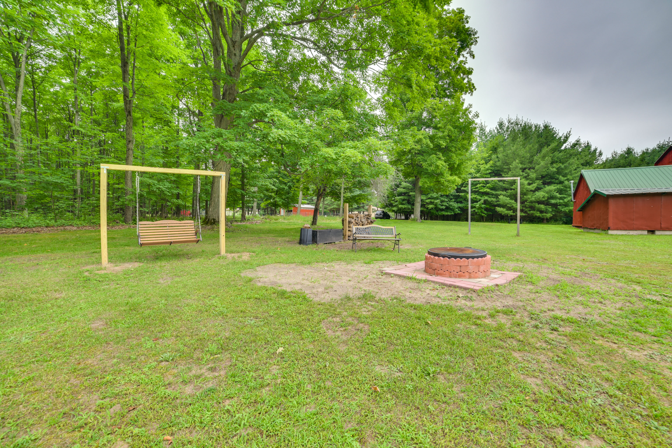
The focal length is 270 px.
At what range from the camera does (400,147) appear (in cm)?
1303

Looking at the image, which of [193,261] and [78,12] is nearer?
[193,261]

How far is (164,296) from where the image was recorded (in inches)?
165

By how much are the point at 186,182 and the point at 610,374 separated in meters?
20.4

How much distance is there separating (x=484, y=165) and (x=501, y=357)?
33.9m

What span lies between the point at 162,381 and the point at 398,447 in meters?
1.85

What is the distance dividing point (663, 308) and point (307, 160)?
864cm

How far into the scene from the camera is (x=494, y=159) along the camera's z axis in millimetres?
32250

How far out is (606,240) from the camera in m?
11.8

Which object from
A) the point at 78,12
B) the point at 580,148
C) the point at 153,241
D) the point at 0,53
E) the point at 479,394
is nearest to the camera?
the point at 479,394

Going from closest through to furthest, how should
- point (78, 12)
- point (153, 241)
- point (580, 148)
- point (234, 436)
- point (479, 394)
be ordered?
point (234, 436), point (479, 394), point (153, 241), point (78, 12), point (580, 148)

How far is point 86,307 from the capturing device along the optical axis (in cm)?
373

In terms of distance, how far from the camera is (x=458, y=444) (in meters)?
1.61

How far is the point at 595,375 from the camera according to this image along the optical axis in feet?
7.42

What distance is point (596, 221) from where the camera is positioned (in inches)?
639

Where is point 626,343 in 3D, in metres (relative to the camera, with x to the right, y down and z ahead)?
(3.01, 1.24, 2.82)

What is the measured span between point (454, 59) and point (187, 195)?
59.7 feet

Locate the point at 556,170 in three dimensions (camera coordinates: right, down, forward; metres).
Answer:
(23.79, -5.82, 29.39)

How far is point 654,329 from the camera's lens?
3.14 m

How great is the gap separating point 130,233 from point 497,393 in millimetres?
13960

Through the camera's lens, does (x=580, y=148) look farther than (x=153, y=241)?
Yes

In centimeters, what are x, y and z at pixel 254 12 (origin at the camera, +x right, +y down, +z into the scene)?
(-299, -776, 1002)

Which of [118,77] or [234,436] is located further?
[118,77]
